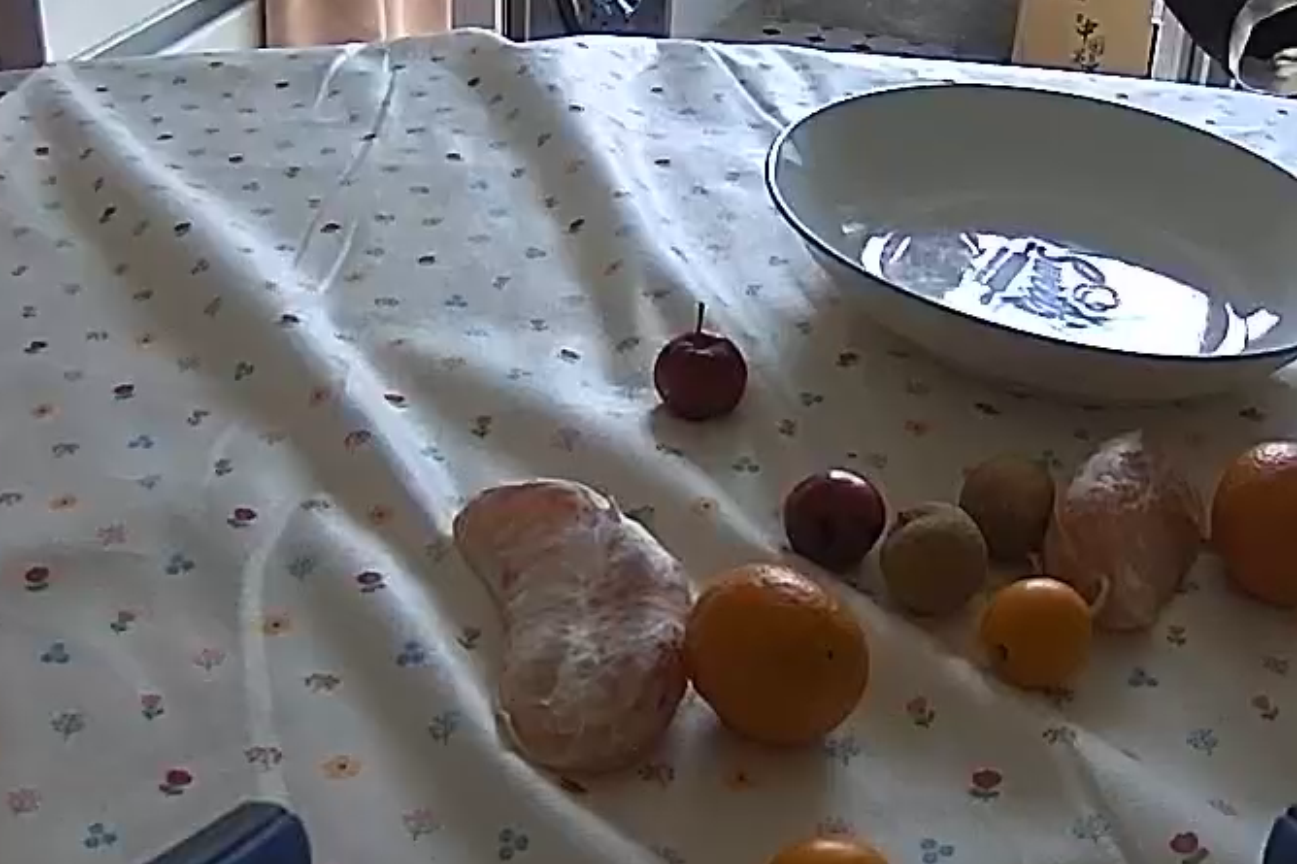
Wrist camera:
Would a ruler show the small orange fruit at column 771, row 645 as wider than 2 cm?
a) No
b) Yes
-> b
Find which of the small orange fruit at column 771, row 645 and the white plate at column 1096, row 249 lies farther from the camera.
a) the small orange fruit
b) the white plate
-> b
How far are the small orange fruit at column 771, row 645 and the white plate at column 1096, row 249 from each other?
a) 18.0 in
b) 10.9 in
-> b
